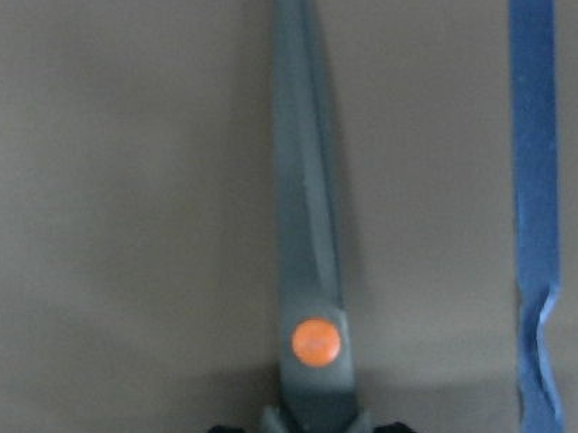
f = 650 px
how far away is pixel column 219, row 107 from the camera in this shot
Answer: 0.141 meters.
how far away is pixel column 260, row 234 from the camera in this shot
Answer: 0.144 meters.
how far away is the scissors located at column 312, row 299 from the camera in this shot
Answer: 0.139 meters.
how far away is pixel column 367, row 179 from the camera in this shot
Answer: 0.145 meters.
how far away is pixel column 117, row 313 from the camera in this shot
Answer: 0.143 meters.
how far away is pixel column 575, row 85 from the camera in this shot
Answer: 0.146 meters.
